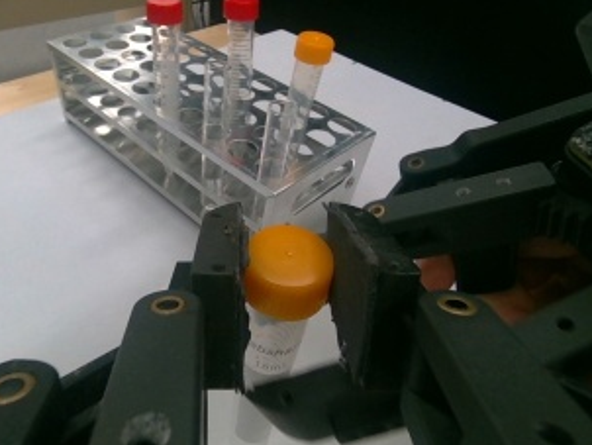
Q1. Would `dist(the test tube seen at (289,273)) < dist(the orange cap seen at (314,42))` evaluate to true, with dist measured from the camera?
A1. Yes

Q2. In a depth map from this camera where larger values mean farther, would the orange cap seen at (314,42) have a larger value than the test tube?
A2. Yes

